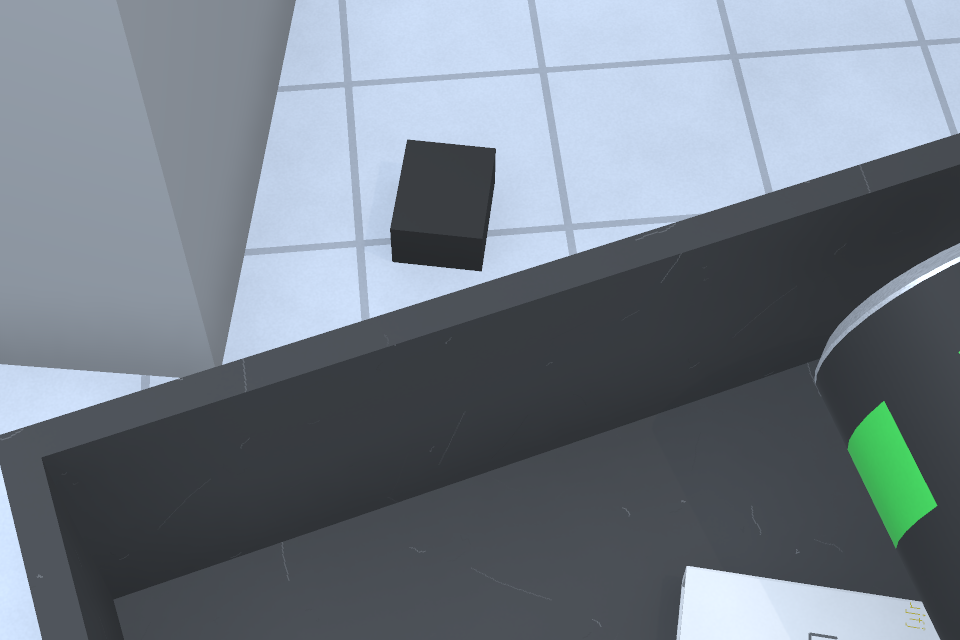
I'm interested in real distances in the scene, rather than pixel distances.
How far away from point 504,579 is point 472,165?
4.54 inches

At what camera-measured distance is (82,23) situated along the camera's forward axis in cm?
28.3

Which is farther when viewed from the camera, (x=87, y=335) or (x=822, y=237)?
(x=87, y=335)

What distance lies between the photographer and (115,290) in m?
0.360

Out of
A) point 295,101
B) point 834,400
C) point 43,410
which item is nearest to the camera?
point 834,400

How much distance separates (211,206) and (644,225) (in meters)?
0.122

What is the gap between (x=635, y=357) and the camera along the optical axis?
0.355 m

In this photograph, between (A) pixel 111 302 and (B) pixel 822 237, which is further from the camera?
(A) pixel 111 302

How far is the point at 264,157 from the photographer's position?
432mm

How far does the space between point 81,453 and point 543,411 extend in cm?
11.1

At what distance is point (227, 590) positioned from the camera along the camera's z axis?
358mm

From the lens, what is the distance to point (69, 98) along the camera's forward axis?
302mm

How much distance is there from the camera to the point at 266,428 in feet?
1.046

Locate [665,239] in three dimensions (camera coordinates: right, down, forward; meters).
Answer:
(0.040, -0.017, 0.325)

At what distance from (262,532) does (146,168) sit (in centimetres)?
9.2

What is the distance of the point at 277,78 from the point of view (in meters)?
0.444

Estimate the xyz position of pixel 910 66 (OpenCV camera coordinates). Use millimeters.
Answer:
(128, -75, 452)
